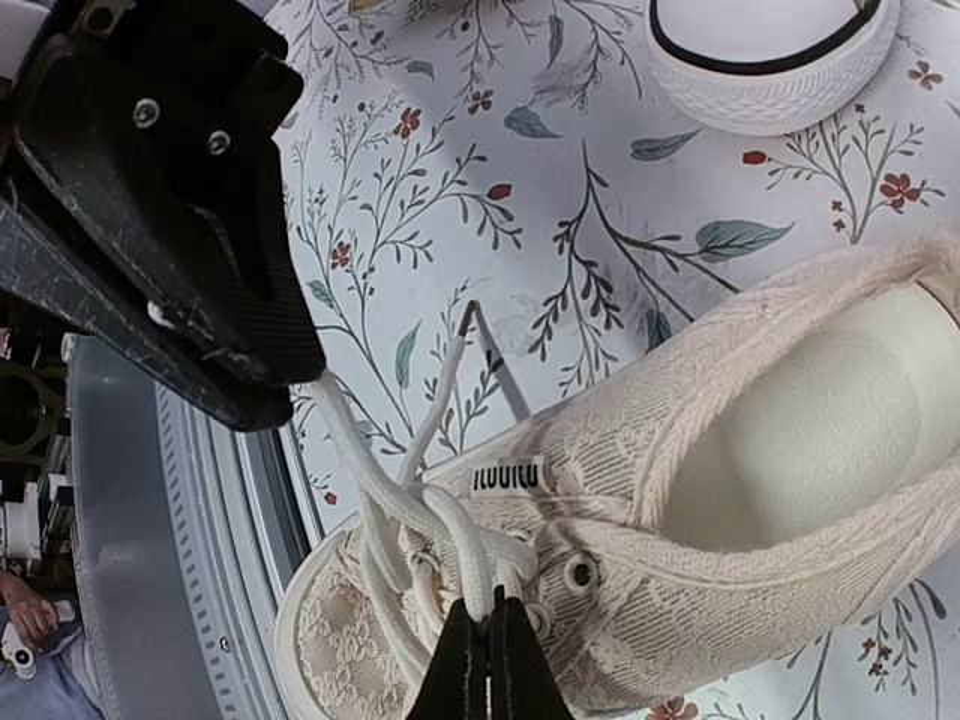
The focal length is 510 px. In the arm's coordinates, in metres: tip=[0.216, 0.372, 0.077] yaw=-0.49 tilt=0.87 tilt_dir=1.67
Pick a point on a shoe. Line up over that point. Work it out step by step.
Shoe: pixel (725, 503)
Spot straight below the gripper: (610, 564)
Gap right in the image ≈ 0.045 m
Gap up in the image ≈ 0.020 m
Image right, in the arm's axes = (cos(yaw), sin(yaw)) = (cos(-0.49), sin(-0.49)) = (0.882, -0.471)
Image up, in the arm's axes = (-sin(yaw), cos(yaw)) = (0.471, 0.882)
Move = gap right × image right + gap up × image up = 0.045 × (0.882, -0.471) + 0.020 × (0.471, 0.882) = (0.049, -0.004) m
New position = tip + move = (0.216, 0.372) + (0.049, -0.004) = (0.265, 0.368) m
Distance to move = √(0.049² + (-0.004)²) = 0.049 m
Lined up before moving (within 0.02 m)? 0.049 ≥ 0.02, so no
